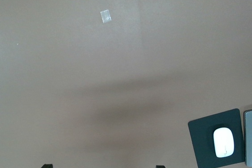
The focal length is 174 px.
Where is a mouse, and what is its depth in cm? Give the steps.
Location: (223, 143)
Endpoints: (213, 143), (233, 141)
Size in pixels = sqrt((233 - 213)^2 + (143 - 141)^2) = 20 px
Real size ≈ 6.3 cm
Distance = focal length * real size / size in pixels = 174 * 6.3 / 20 = 54.8 cm
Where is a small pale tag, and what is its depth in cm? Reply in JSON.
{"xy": [106, 16], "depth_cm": 48.4}
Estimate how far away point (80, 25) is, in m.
0.495
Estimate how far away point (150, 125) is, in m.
0.580
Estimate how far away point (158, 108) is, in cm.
55.9
